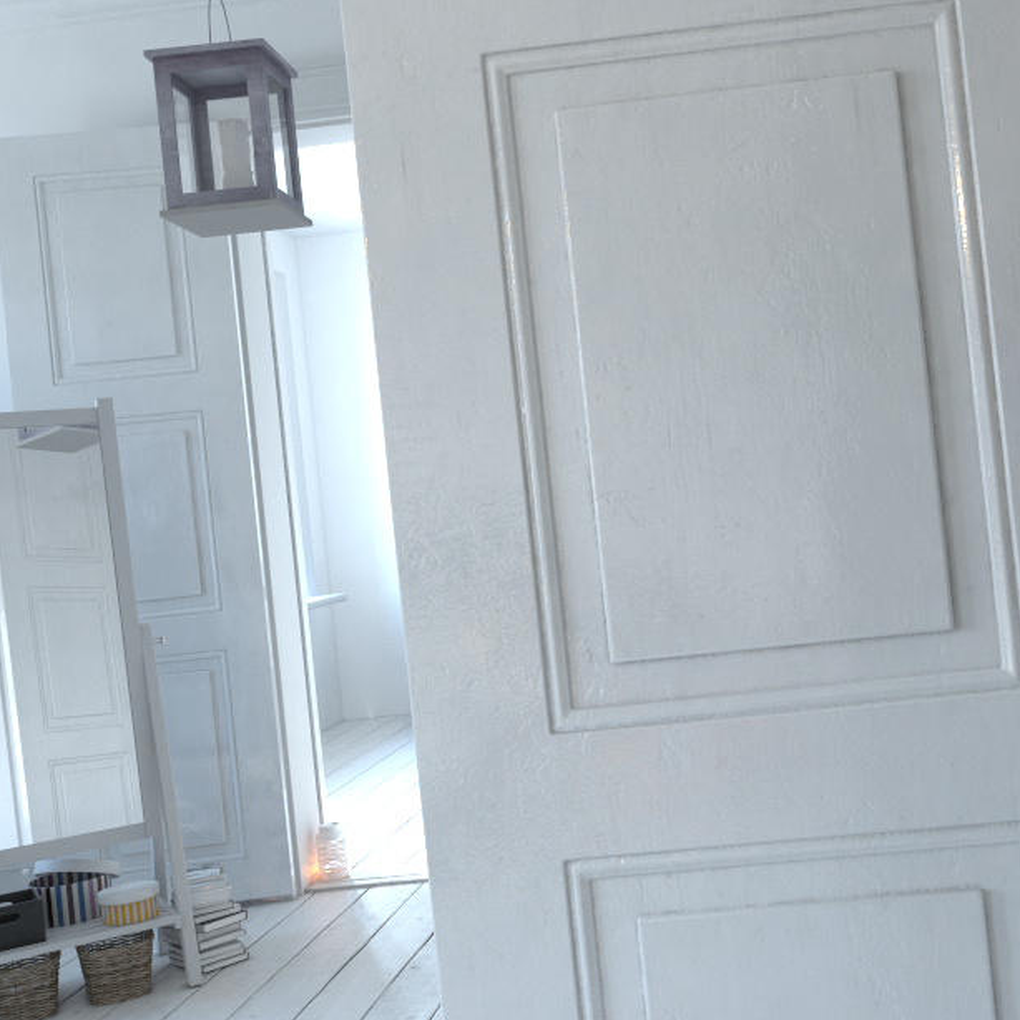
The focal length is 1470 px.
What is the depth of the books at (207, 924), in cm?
383.6
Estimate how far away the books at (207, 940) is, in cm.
383.9
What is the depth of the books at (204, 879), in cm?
383.9
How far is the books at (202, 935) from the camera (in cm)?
384.4
